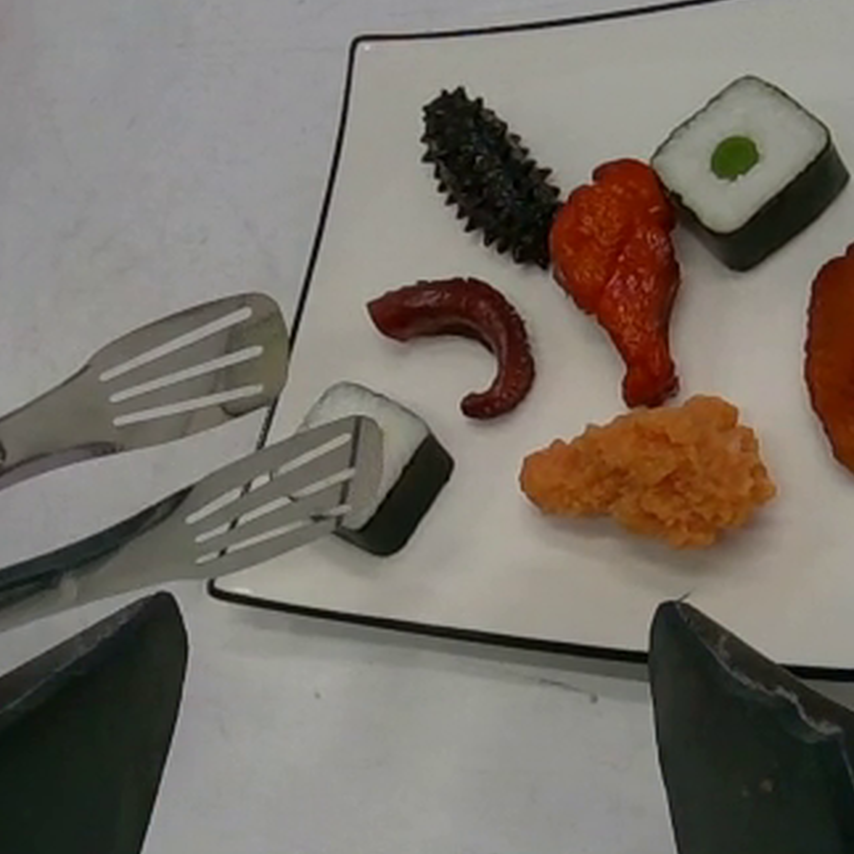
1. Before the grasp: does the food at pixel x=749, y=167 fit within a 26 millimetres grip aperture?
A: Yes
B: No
B
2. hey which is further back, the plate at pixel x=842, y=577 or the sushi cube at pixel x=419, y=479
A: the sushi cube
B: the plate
A
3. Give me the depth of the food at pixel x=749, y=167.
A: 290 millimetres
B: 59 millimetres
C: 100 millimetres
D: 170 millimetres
A
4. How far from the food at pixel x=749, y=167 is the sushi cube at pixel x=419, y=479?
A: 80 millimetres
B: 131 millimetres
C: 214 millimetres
B
